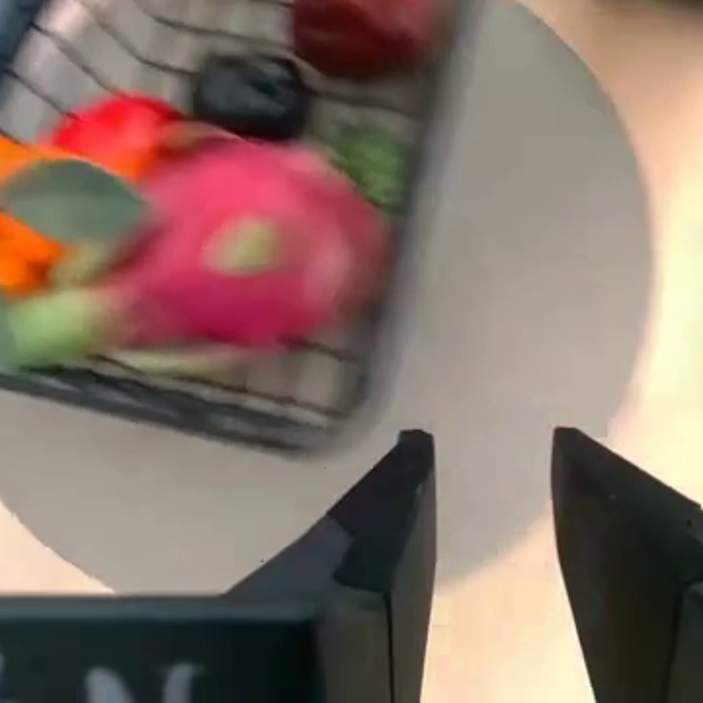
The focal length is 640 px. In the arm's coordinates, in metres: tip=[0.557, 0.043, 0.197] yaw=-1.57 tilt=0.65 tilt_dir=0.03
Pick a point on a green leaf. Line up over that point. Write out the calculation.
Green leaf: at (71, 198)
Spot straight below the gripper: (450, 510)
Error right in the picture ≈ -0.139 m
Error up in the picture ≈ 0.105 m
Picture right, in the arm's axes = (cos(yaw), sin(yaw)) = (cos(-1.57), sin(-1.57)) = (0.001, -1.000)
Picture up, in the arm's axes = (-sin(yaw), cos(yaw)) = (1.000, 0.001)
Move = error right × picture right + error up × picture up = -0.139 × (0.001, -1.000) + 0.105 × (1.000, 0.001) = (0.105, 0.139) m
Target = tip + move = (0.557, 0.043) + (0.105, 0.139) = (0.662, 0.182) m
Length of the move = √(0.105² + 0.139²) = 0.174 m
Already lined up (within 0.02 m)? 0.174 ≥ 0.02, so no
